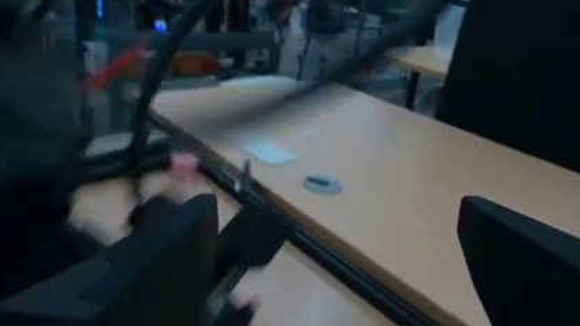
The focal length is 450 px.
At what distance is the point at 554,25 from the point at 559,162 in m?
0.361

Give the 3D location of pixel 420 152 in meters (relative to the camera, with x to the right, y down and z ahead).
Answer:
(0.308, -0.025, 1.063)

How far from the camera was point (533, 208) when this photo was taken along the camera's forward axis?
864 millimetres

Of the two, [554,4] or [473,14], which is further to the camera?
[473,14]

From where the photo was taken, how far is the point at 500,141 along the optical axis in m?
1.291

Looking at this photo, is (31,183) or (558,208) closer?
(31,183)

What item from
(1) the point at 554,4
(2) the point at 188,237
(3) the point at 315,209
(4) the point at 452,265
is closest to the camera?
(2) the point at 188,237

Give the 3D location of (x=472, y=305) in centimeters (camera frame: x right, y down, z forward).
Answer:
(23.2, 18.1, 58.4)

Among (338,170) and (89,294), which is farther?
(338,170)

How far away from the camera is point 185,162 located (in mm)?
806

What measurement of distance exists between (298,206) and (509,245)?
26.68 inches

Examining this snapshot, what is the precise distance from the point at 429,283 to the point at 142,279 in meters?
0.602

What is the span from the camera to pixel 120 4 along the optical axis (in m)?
2.459

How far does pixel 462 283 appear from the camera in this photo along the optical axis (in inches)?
24.59

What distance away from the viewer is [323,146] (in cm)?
101.5

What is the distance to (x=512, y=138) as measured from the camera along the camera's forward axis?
1.261 meters

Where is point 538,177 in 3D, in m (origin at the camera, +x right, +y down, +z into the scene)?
(0.559, 0.032, 1.010)

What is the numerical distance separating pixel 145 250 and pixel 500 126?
136.1 cm

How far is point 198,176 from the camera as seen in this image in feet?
2.695

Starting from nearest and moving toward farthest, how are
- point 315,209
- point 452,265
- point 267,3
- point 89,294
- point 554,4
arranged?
point 89,294
point 452,265
point 315,209
point 554,4
point 267,3

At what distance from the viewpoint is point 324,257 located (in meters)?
0.628

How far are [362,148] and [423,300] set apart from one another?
1.617ft

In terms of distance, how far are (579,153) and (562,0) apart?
398 mm
